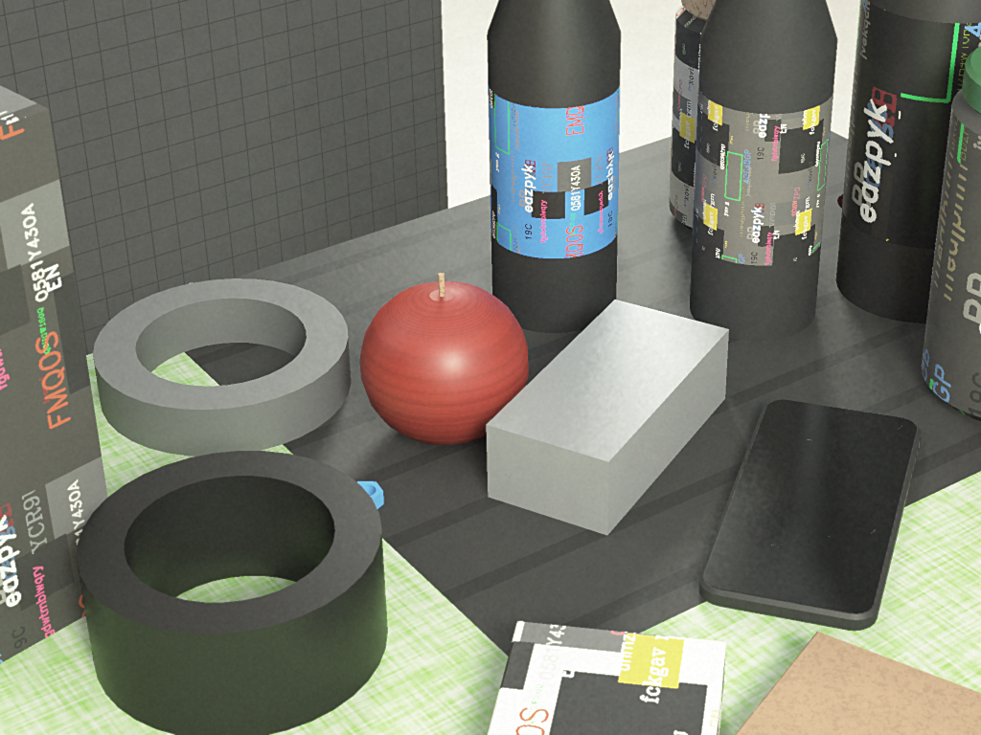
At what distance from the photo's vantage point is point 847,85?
11.232 feet

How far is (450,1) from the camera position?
3.81 meters

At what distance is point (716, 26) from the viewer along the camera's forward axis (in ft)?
2.74

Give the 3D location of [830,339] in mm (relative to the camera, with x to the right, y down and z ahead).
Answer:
(158, -13, 895)

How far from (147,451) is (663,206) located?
12.84 inches

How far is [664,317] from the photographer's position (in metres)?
0.84

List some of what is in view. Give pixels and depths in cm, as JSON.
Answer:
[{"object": "phone", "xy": [813, 516], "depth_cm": 76.4}]

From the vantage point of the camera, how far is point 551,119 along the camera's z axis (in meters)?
0.85

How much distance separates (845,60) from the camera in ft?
11.54

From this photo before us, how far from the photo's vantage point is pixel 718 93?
0.84 meters

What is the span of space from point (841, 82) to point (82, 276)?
2358mm

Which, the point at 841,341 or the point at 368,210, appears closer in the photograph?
the point at 841,341

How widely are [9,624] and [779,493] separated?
1.003 ft

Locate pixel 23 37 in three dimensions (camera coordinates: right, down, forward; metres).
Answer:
(-0.293, -0.207, 1.204)

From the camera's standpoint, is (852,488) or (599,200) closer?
(852,488)

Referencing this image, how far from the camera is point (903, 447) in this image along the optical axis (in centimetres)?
80.3

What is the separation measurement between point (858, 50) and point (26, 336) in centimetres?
40.9
